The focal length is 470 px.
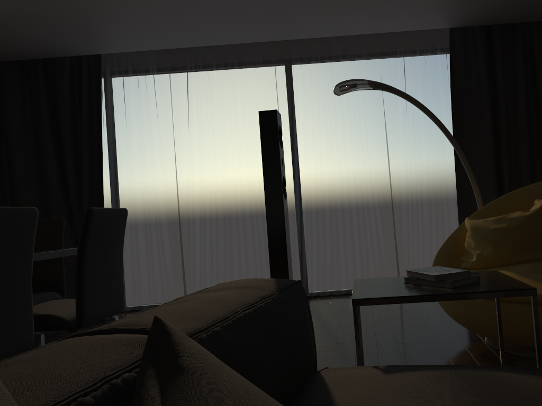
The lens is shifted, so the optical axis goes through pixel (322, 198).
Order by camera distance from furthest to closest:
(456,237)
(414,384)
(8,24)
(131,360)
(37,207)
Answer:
(37,207) > (8,24) > (456,237) > (414,384) > (131,360)

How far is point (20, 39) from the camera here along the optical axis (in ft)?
12.8

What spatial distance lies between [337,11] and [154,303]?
3.31 m

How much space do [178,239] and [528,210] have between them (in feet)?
10.9

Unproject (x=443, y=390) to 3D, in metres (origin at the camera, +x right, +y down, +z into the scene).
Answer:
(0.27, 0.43, 1.03)

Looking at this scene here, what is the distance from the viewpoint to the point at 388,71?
484 cm

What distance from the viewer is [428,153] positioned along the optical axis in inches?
188

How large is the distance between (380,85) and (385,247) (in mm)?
1986

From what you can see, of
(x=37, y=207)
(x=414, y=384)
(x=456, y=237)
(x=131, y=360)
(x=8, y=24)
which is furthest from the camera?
(x=37, y=207)

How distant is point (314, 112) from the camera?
485cm

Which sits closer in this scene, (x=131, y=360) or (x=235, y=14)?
(x=131, y=360)

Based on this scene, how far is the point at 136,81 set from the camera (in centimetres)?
485

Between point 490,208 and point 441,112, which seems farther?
point 441,112

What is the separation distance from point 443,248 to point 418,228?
57.8 inches

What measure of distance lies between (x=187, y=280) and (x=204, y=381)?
4.40 metres

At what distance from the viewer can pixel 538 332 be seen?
1502 mm

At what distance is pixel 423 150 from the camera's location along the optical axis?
4823 millimetres

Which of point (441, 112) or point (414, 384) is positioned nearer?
point (414, 384)

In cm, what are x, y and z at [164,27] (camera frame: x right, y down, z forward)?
(-131, -143, 388)

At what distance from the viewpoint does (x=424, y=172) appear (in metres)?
4.82

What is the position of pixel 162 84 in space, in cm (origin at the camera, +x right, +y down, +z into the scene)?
(-165, -118, 482)

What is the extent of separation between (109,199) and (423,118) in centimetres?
331

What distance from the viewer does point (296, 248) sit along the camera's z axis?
479cm
